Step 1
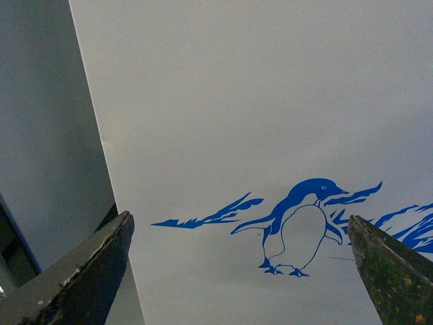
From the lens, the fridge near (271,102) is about 19.9 cm away.
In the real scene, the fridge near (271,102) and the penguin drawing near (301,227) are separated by 12.4 cm, point to point.
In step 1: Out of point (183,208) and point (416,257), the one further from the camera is point (183,208).
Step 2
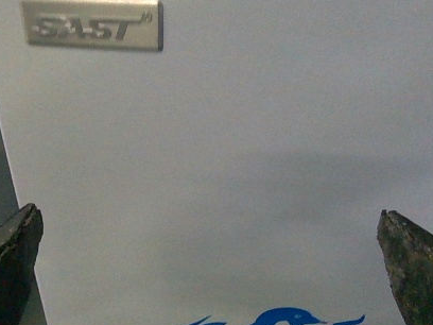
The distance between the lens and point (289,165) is 24.0 cm.
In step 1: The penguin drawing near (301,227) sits 25.3 cm from the camera.
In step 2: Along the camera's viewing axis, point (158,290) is 30.2 cm out.
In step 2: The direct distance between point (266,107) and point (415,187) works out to 9.8 cm.
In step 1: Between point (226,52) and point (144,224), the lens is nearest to point (226,52).
